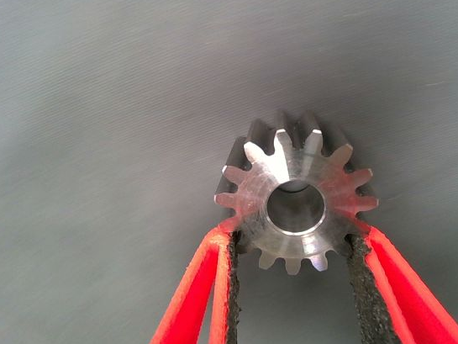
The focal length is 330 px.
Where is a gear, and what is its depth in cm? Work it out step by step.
Pixel: (295, 200)
Edges: (249, 132), (339, 253)
Size in the image = sqrt((339 - 249)^2 + (253 - 132)^2) = 151 px
Real size ≈ 4.0 cm
Distance = focal length * real size / size in the image = 330 * 4.0 / 151 = 8.7 cm
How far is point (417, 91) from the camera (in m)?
0.100
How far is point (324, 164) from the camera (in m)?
0.080
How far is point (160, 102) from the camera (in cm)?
10.7
